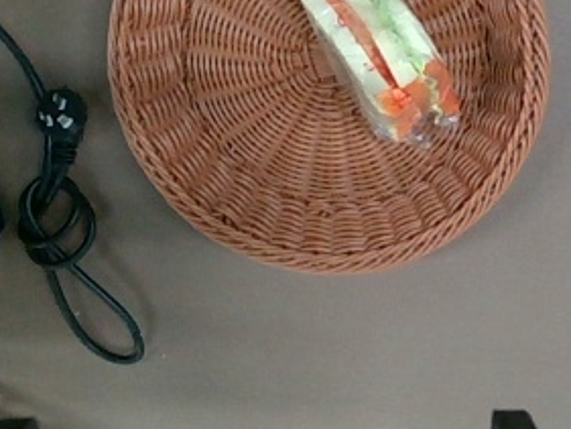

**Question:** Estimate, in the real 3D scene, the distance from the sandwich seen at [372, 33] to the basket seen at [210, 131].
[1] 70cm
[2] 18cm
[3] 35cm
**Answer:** 2

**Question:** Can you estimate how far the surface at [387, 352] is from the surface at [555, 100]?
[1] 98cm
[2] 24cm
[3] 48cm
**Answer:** 2

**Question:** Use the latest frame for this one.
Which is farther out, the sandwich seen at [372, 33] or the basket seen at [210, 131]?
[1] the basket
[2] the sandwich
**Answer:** 1

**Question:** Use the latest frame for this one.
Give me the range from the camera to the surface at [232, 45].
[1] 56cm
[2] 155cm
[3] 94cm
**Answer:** 1

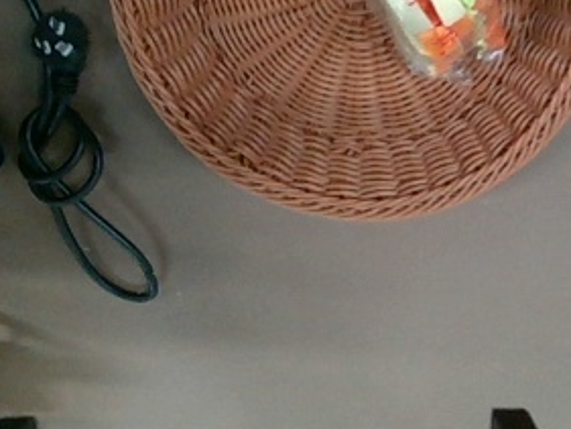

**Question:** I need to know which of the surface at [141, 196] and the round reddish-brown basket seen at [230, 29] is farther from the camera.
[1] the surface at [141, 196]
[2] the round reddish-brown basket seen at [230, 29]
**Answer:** 1

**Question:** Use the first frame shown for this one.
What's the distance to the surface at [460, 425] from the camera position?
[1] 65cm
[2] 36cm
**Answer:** 1

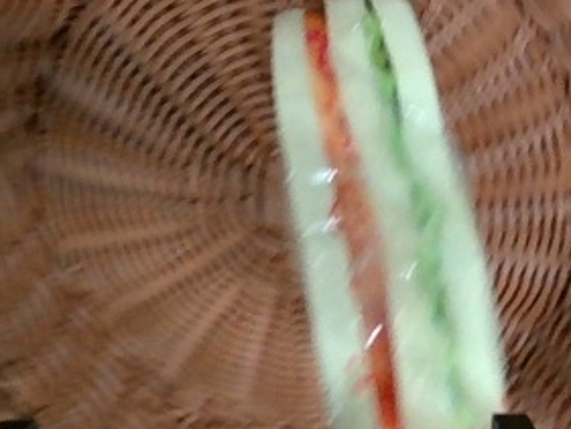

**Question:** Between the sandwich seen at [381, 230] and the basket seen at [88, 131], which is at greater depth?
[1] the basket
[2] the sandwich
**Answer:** 1

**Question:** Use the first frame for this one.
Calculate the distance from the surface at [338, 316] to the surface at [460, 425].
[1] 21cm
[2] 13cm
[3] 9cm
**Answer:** 2

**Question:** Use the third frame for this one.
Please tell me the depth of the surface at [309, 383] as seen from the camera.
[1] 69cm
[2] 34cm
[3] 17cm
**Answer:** 2

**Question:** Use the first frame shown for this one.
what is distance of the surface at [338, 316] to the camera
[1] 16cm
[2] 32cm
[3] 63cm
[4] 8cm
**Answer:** 3

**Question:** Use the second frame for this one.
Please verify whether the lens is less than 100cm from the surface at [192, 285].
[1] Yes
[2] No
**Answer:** 1

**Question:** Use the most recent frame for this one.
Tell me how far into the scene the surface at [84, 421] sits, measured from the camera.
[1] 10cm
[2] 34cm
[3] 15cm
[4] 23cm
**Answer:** 2

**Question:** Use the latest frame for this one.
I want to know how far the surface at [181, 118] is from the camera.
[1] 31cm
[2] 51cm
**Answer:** 1

